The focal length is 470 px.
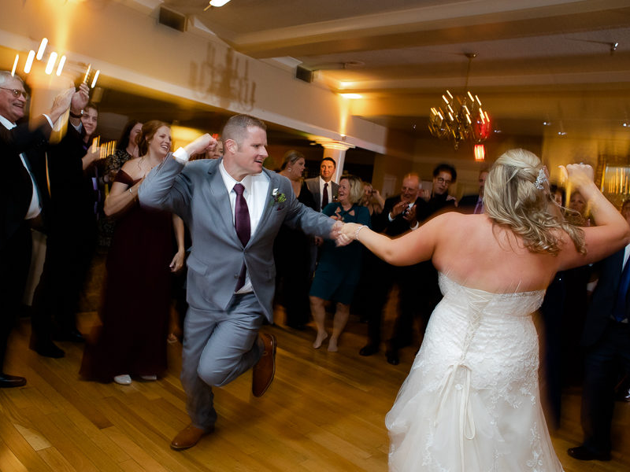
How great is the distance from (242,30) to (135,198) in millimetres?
4563

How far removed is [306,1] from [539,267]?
15.3 ft

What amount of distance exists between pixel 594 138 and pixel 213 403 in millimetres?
7484

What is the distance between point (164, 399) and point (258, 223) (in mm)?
1314

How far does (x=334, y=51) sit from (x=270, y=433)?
5.14 m

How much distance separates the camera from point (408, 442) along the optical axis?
5.55ft

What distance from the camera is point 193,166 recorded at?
2331mm

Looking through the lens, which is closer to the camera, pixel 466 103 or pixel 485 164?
pixel 466 103

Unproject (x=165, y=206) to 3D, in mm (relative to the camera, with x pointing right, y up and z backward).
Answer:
(-692, 137, -2181)

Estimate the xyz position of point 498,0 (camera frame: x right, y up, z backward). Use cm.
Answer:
(169, 217, -432)

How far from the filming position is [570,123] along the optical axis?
24.1ft

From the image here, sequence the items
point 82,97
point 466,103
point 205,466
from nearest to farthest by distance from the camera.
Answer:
point 205,466, point 82,97, point 466,103

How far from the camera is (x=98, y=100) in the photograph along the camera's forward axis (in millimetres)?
6496

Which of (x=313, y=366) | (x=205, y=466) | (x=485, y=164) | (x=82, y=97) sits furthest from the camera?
(x=485, y=164)

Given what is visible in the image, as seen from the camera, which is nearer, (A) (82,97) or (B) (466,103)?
(A) (82,97)

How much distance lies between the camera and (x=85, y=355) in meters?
2.94

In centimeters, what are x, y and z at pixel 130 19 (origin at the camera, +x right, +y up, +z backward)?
(-222, 261, -567)

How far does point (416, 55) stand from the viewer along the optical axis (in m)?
6.51

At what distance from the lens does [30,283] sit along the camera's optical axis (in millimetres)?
4008

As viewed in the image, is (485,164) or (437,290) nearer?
(437,290)

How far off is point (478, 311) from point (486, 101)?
677 cm

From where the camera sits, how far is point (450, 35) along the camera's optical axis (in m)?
5.00

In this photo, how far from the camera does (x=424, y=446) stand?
1.62 meters
